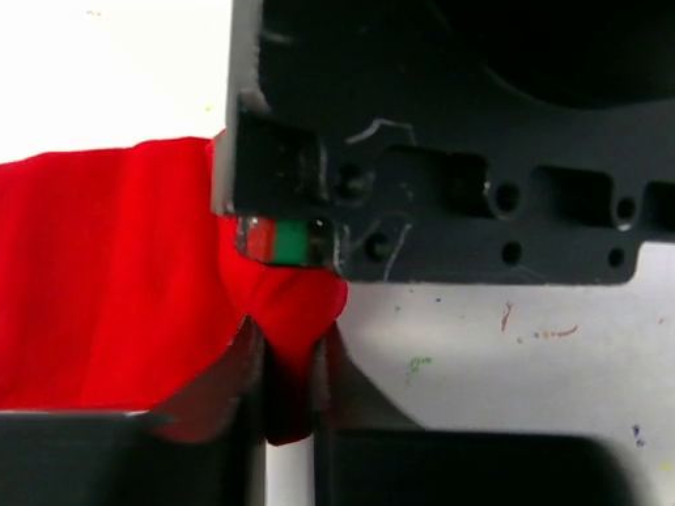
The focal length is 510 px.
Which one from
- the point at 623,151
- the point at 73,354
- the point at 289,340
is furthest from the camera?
the point at 73,354

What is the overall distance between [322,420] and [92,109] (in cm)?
14.7

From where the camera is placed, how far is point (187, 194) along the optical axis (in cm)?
15.6

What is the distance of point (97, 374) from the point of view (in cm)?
15.1

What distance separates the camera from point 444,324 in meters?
0.161

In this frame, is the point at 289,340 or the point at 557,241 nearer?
the point at 557,241

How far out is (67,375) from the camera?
15.1cm

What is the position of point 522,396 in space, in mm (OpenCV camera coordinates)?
(57, 44, 158)

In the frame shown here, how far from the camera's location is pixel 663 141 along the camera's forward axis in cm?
6.8

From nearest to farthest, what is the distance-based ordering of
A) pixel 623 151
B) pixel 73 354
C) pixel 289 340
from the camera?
pixel 623 151 < pixel 289 340 < pixel 73 354

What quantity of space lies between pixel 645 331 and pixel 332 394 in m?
0.121

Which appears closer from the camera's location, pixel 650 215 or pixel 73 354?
pixel 650 215

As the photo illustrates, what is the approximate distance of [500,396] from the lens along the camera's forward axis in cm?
15.8

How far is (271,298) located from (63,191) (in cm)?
8.1

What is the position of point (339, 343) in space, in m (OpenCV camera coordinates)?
(0.000, 0.021, 0.118)

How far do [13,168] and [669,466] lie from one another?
0.725ft

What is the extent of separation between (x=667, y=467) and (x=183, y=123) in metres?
0.186

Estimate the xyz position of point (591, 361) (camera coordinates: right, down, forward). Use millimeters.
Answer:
(78, 34, 159)

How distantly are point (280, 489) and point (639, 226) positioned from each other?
0.125 m

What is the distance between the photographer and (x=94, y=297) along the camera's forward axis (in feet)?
0.506

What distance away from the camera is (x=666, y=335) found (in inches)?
6.30

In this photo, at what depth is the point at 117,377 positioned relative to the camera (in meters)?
0.150
